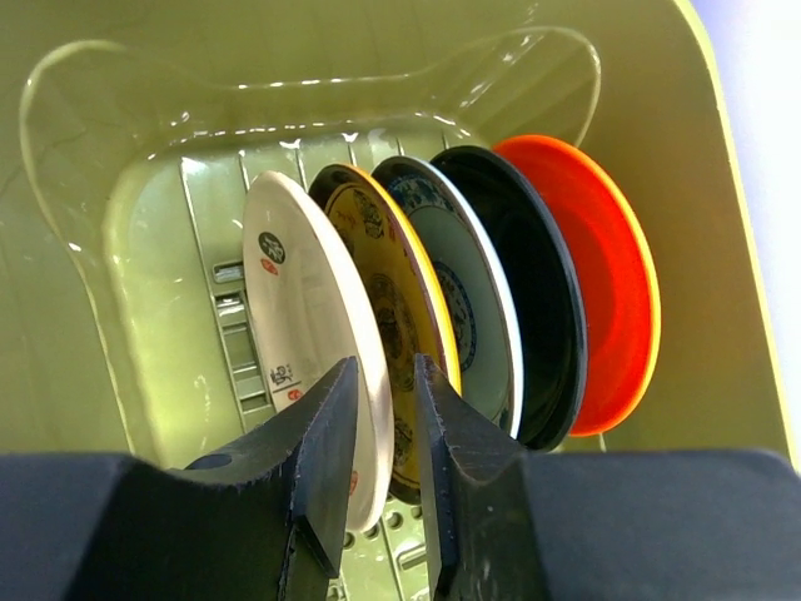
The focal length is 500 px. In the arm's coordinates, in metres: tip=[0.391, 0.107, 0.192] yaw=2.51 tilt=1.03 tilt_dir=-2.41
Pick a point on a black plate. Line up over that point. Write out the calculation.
Black plate: at (516, 218)
Where the gripper would land: (384, 368)
Error right in the picture ≈ 0.058 m
Error up in the picture ≈ 0.056 m
Picture right, in the arm's axes = (cos(yaw), sin(yaw)) = (cos(2.51), sin(2.51)) = (-0.807, 0.590)
Picture up, in the arm's axes = (-sin(yaw), cos(yaw)) = (-0.590, -0.807)
Move = error right × picture right + error up × picture up = 0.058 × (-0.807, 0.590) + 0.056 × (-0.590, -0.807) = (-0.080, -0.011) m
Target = tip + move = (0.391, 0.107) + (-0.080, -0.011) = (0.311, 0.096) m
Distance to move = √((-0.080)² + (-0.011)²) = 0.081 m
Lined up before the move (within 0.02 m)? 0.081 ≥ 0.02, so no
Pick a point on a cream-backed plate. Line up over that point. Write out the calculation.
Cream-backed plate: at (454, 238)
Where the gripper would land: (384, 368)
Error right in the picture ≈ 0.035 m
Error up in the picture ≈ 0.048 m
Picture right, in the arm's axes = (cos(yaw), sin(yaw)) = (cos(2.51), sin(2.51)) = (-0.807, 0.590)
Picture up, in the arm's axes = (-sin(yaw), cos(yaw)) = (-0.590, -0.807)
Move = error right × picture right + error up × picture up = 0.035 × (-0.807, 0.590) + 0.048 × (-0.590, -0.807) = (-0.057, -0.018) m
Target = tip + move = (0.391, 0.107) + (-0.057, -0.018) = (0.334, 0.089) m
Distance to move = √((-0.057)² + (-0.018)²) = 0.060 m
Lined up before the move (within 0.02 m)? 0.060 ≥ 0.02, so no
